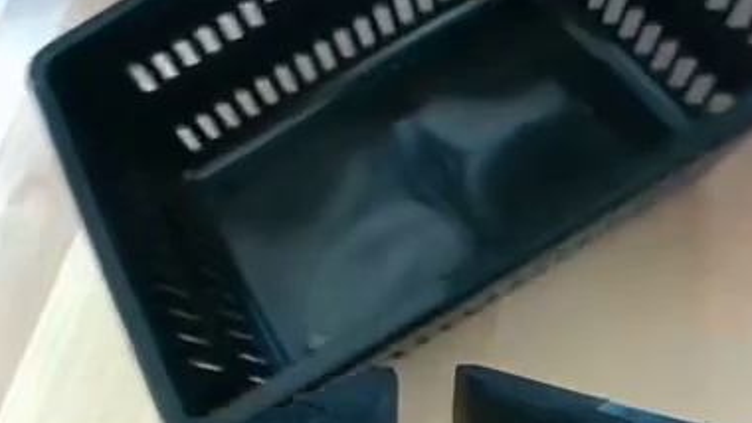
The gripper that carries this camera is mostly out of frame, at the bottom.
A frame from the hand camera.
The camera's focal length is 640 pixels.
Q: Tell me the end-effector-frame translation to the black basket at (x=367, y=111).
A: 9 millimeters left, 40 millimeters up and 123 millimeters forward
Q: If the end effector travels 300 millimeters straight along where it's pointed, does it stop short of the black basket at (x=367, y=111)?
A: No
